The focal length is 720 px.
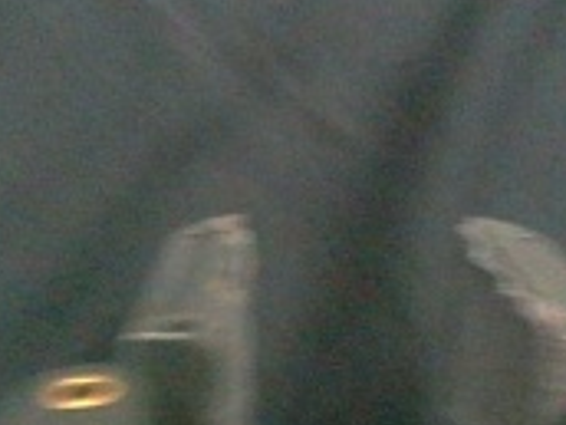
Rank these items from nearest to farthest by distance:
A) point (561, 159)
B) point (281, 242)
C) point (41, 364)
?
point (41, 364) → point (281, 242) → point (561, 159)

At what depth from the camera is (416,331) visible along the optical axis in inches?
6.30

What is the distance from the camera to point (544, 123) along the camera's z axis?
8.01 inches

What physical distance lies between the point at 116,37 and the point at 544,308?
0.139 metres

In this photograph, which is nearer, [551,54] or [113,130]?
[113,130]

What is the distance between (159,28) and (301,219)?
0.220 ft

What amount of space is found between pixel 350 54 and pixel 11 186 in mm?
98

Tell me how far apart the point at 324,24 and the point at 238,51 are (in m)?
0.029

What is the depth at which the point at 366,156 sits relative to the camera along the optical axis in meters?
0.182

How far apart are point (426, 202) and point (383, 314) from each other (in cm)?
3.3

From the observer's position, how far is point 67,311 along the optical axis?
0.140 meters

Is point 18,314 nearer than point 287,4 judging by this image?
Yes

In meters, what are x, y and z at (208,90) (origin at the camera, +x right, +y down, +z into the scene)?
(-0.019, -0.031, 0.183)

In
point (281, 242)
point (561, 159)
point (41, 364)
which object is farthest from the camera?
point (561, 159)

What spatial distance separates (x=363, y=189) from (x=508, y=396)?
0.095 meters

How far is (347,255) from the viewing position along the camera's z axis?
167 millimetres

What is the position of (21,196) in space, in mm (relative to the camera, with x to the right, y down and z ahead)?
(-56, -3, 154)

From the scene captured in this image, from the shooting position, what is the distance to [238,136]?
0.580ft

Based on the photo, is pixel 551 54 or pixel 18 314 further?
pixel 551 54

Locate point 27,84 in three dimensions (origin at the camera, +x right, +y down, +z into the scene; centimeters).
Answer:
(-6.1, -3.0, 17.3)

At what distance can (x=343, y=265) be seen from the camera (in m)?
0.166

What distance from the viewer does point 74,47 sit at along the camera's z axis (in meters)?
0.182

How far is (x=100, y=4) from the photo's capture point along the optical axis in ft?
0.633
